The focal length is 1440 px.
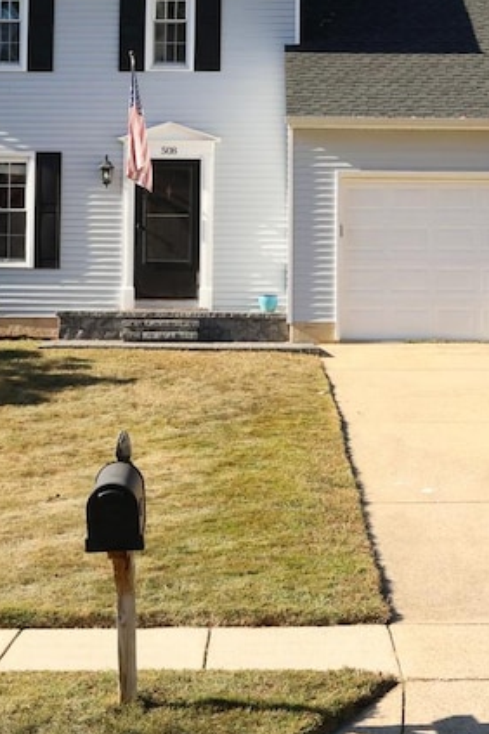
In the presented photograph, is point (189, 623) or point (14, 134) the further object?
point (14, 134)

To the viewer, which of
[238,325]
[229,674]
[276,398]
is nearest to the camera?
[229,674]

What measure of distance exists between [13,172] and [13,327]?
90.9 inches

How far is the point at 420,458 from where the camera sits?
12.0 metres

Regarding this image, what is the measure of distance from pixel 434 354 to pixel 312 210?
3025mm

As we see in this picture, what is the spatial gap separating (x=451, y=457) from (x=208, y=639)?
5.03 meters

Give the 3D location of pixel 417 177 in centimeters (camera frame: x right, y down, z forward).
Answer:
(241, -264, 2006)

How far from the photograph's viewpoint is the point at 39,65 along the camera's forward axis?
829 inches

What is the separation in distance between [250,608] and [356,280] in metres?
12.8

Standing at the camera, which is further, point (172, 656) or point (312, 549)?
point (312, 549)

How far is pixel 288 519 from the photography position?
9.76 metres

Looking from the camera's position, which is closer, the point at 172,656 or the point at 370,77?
the point at 172,656

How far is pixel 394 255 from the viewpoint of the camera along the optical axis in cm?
2024

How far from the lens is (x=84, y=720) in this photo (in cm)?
609

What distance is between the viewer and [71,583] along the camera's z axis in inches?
329

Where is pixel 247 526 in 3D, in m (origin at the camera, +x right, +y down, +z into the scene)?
(0.01, 1.03, 9.55)

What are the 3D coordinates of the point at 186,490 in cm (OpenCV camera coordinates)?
(-42, 89, 1062)

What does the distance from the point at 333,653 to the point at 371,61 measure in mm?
15077

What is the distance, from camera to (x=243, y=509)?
10019 mm

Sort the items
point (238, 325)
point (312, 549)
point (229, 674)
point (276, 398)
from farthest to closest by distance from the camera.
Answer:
1. point (238, 325)
2. point (276, 398)
3. point (312, 549)
4. point (229, 674)

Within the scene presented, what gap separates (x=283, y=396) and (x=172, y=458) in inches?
122

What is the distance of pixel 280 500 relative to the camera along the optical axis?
1027 cm

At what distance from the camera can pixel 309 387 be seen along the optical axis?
15201mm
